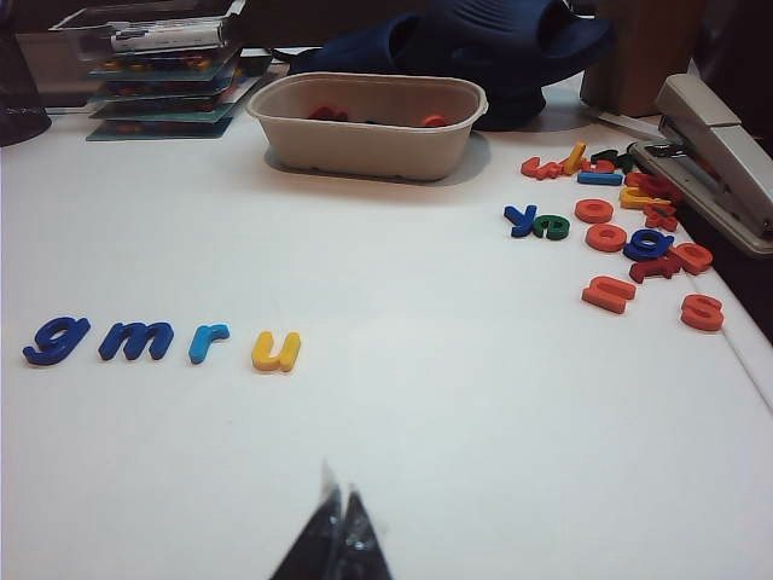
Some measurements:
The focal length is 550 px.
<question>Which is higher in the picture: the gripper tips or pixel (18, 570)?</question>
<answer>The gripper tips.</answer>
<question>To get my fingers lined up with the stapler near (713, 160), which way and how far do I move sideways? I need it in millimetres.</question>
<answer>214 millimetres right.</answer>
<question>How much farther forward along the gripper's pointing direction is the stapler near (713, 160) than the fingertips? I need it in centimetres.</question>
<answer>29.8 centimetres.</answer>
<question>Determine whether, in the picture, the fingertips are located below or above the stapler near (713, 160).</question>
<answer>Below.</answer>
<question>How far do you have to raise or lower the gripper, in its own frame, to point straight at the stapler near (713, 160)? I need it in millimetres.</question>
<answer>37 millimetres down.</answer>
